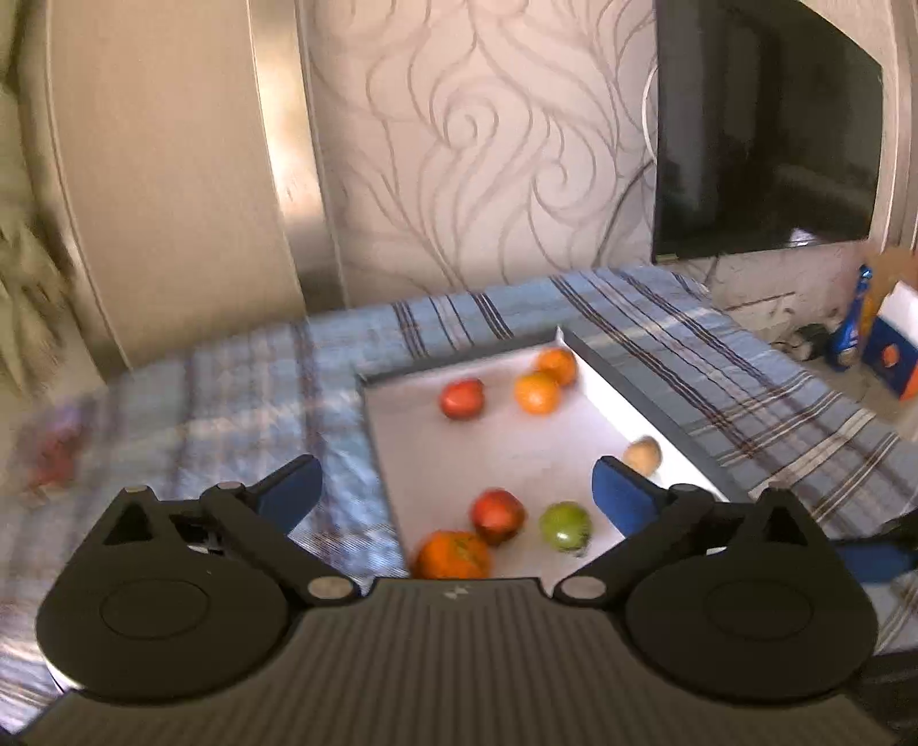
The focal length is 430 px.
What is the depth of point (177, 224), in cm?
41.7
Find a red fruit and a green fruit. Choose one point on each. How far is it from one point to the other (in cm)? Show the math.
Red fruit: at (497, 515), depth ≈ 21.4 cm
Green fruit: at (566, 525), depth ≈ 20.7 cm
Gap across the image ≈ 3.6 cm
Depth gap = 21.4 - 20.7 = 0.7 cm
Straight-line distance = √(gap across the image² + depth gap²) = √(3.6² + 0.7²) = 3.7 cm
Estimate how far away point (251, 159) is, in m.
0.411
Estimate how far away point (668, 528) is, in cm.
7.6
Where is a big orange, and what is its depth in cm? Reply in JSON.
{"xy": [452, 555], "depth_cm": 18.8}
